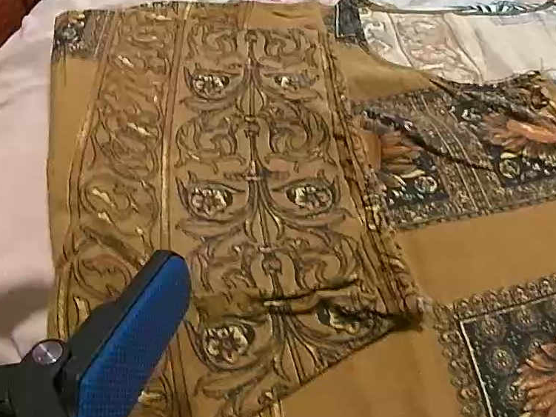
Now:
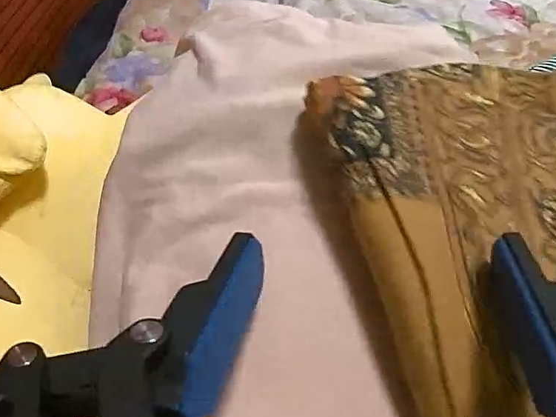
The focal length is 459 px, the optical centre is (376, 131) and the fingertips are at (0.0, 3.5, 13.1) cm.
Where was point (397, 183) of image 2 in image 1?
[73, 52]
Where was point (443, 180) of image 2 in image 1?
[108, 53]
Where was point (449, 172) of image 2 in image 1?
[114, 50]
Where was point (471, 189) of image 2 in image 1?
[125, 58]
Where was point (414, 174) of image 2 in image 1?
[88, 50]
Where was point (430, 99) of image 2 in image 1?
[122, 18]
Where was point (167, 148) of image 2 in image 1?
out of view
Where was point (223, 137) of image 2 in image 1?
[18, 62]
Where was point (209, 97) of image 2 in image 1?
[18, 43]
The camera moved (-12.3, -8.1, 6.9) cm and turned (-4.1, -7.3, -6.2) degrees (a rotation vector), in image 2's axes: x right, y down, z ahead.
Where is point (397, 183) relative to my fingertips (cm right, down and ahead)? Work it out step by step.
Match in image 1: (73, 52)
Lens distortion: too large to triangulate
Depth ≈ 13.0 cm
Right of the camera = (x − centre x) × depth / focal length = (397 − 376) × 13.0 / 459 = 0.6 cm
Down from the camera = (y − centre y) × depth / focal length = (183 − 131) × 13.0 / 459 = 1.5 cm
From the fingertips = (right, down, depth) − fingertips = (0.6, 1.5, 13.0) − (0.0, 3.5, 13.1) = (0.6, -2.0, -0.1) cm
Between the fingers? no
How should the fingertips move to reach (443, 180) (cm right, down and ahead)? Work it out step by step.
Match in image 1: (108, 53)
Lens distortion: too large to triangulate
Depth ≈ 14.0 cm
Right of the camera = (x − centre x) × depth / focal length = (443 − 376) × 14.0 / 459 = 2.0 cm
Down from the camera = (y − centre y) × depth / focal length = (180 − 131) × 14.0 / 459 = 1.5 cm
From the fingertips = (right, down, depth) − fingertips = (2.0, 1.5, 14.0) − (0.0, 3.5, 13.1) = (2.0, -2.0, 0.9) cm
Between the fingers? maybe
